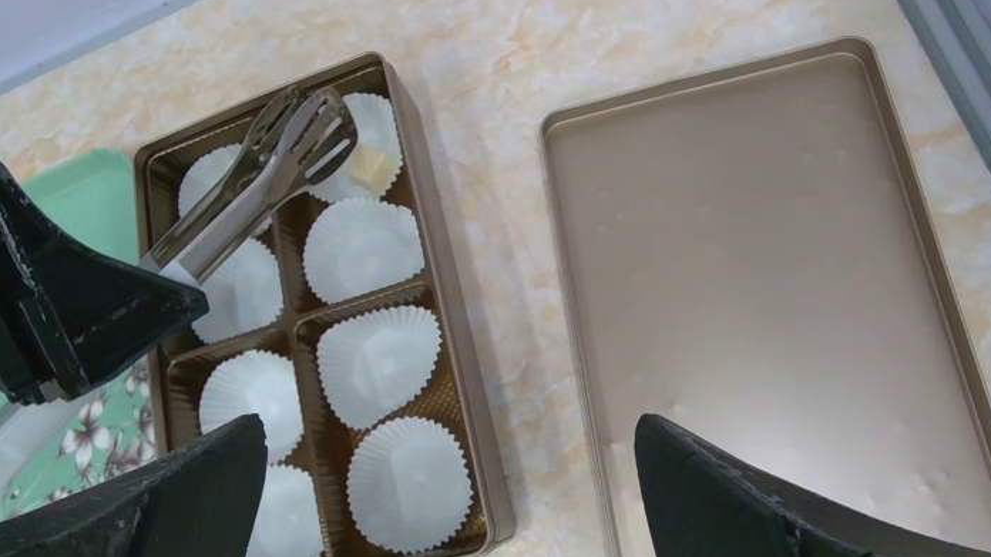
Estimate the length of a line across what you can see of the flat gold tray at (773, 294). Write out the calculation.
Real span ≈ 20.9 cm
Opposite edges: (580, 387), (955, 297)
Apparent span = √((955 − 580)² + (387 − 297)²) = 386 px
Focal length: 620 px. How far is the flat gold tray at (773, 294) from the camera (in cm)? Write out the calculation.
Depth = focal length × real span ÷ apparent span = 620 × 20.9 ÷ 386 = 33.6 cm
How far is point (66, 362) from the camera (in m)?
0.251
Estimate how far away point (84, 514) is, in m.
0.084
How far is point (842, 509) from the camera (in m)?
0.090
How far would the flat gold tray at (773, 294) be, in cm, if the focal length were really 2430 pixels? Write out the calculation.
Depth = focal length × real span ÷ apparent span = 2430 × 20.9 ÷ 386 = 131.6 cm
